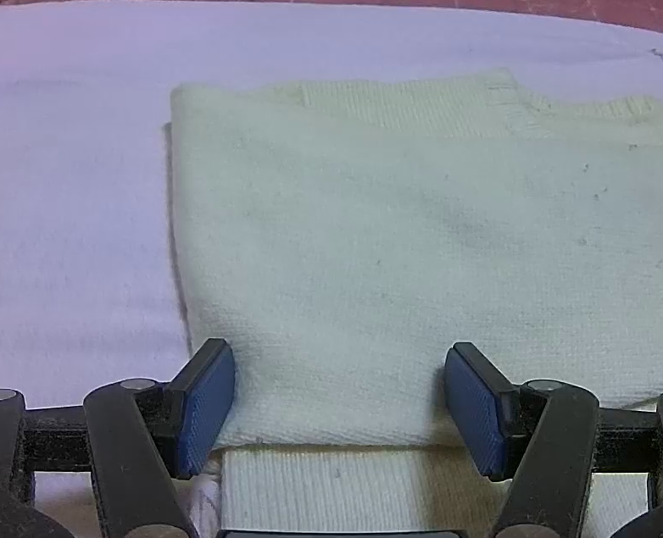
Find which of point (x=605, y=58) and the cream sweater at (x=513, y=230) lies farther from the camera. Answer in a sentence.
Point (x=605, y=58), it's more distant.
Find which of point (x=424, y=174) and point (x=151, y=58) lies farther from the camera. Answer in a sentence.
Point (x=151, y=58), it's more distant.
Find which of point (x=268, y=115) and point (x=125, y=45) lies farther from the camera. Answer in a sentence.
Point (x=125, y=45), it's more distant.
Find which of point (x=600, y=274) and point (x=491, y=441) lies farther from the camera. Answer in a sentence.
Point (x=600, y=274), it's more distant.
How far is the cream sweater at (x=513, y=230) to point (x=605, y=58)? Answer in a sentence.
It's about 0.178 m.
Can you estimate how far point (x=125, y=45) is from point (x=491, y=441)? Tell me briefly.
Just about 0.259 m.
